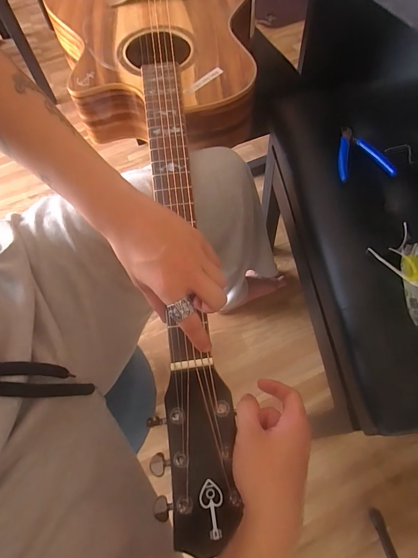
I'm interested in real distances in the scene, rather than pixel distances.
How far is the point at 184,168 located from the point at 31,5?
7.135 feet

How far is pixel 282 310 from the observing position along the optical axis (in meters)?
0.930

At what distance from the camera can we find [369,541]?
0.680 metres

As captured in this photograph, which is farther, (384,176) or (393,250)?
(384,176)

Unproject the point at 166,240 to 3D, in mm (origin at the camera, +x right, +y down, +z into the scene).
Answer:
(-39, -36, 304)

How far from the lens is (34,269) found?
1.324ft

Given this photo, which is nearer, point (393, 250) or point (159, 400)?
point (393, 250)

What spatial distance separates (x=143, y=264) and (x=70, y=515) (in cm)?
25.6

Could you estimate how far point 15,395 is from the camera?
32.0 cm

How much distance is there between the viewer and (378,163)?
1.595 feet

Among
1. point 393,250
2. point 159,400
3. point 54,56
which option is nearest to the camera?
point 393,250

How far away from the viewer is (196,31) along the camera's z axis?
562 mm

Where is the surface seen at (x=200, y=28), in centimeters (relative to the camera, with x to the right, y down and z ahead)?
(-1.4, -42.9, 56.8)

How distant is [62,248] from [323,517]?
0.742 m

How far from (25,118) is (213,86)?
31.5cm

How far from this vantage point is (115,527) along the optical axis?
13.49 inches

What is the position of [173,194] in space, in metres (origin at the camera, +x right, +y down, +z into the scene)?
(-0.045, -0.107, 0.422)

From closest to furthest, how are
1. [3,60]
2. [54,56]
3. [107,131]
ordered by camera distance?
[3,60] → [107,131] → [54,56]

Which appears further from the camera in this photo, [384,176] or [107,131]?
[107,131]

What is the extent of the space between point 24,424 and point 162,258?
22.0 cm

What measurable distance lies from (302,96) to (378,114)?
5.63 inches

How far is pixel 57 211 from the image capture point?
1.414ft

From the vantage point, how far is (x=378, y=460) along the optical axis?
757mm
